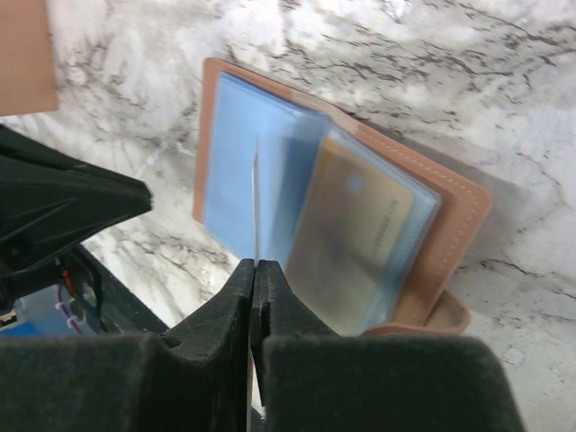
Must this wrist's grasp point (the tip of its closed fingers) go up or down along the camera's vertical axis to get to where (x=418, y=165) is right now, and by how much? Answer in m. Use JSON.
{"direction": "up", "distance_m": 0.037}

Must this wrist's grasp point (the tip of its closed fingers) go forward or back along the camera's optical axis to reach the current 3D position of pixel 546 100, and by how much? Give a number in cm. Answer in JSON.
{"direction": "back", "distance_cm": 2.6}

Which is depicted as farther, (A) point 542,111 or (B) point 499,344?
(B) point 499,344

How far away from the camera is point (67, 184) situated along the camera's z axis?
18.1cm

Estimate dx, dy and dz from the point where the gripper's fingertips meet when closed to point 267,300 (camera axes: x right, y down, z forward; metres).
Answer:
(0.006, 0.002, -0.049)

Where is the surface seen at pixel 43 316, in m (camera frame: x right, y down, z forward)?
(-0.420, 0.172, 0.651)

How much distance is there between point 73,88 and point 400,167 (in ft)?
1.015

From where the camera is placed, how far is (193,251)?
282 millimetres

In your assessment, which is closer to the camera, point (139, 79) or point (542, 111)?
point (542, 111)

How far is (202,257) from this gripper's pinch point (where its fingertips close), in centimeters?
13.9

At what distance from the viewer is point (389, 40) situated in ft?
0.488

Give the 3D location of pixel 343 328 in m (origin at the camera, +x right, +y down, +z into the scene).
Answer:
(0.024, 0.050, 0.173)

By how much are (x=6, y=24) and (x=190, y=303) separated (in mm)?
267

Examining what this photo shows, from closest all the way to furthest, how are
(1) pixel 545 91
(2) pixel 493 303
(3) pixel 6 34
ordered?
1. (1) pixel 545 91
2. (2) pixel 493 303
3. (3) pixel 6 34

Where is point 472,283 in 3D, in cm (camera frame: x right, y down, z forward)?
(7.3, 2.7, 15.6)

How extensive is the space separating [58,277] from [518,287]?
486 millimetres

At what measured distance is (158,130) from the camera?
265mm

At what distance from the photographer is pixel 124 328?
0.417 meters

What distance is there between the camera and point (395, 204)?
0.463ft

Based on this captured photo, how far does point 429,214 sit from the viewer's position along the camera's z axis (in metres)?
0.132

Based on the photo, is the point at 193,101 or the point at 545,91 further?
the point at 193,101

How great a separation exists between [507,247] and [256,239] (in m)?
0.114

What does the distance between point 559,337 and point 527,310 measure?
13 millimetres

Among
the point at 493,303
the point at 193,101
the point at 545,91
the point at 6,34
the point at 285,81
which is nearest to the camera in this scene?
the point at 545,91

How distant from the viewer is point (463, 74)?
136 millimetres

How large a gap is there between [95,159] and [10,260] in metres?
0.173

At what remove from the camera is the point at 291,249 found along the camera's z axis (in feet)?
0.654
